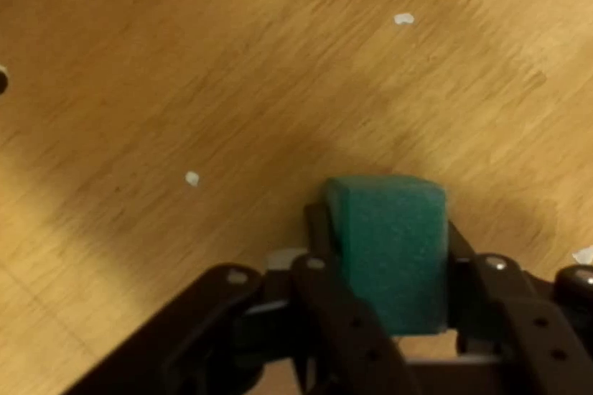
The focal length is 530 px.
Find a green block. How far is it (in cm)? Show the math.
Pixel: (388, 210)
Opposite edges: (341, 255), (447, 255)
Span in the image = 447 - 341 = 106 px
True span ≈ 2.8 cm
Depth = focal length · true span / span in the image = 530 · 2.8 / 106 = 14.0 cm
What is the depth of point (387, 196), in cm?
13.8
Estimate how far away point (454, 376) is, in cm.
9.2
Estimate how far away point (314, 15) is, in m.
0.164
